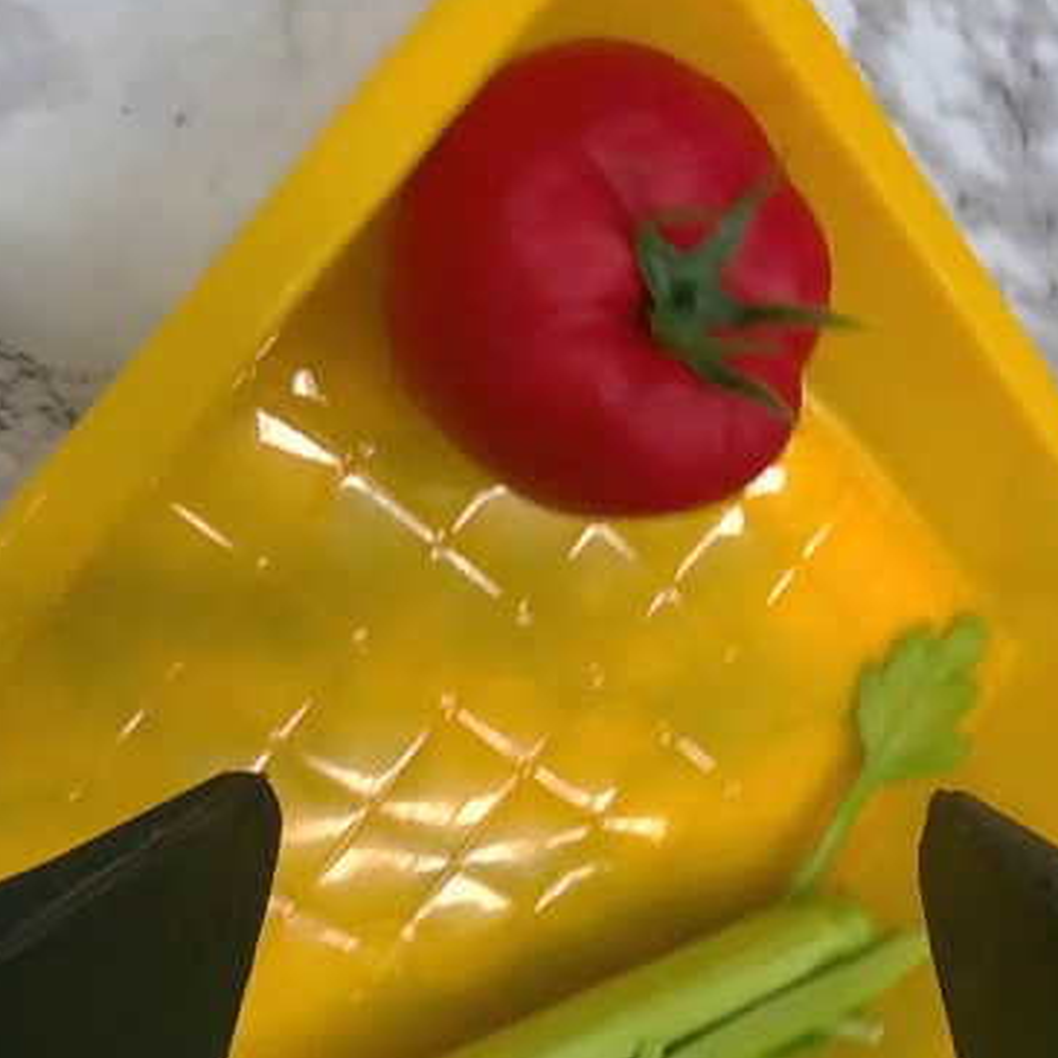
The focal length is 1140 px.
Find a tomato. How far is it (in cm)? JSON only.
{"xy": [611, 271], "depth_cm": 17.9}
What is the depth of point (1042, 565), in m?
0.289
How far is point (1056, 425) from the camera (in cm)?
24.2
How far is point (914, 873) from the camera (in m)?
0.306
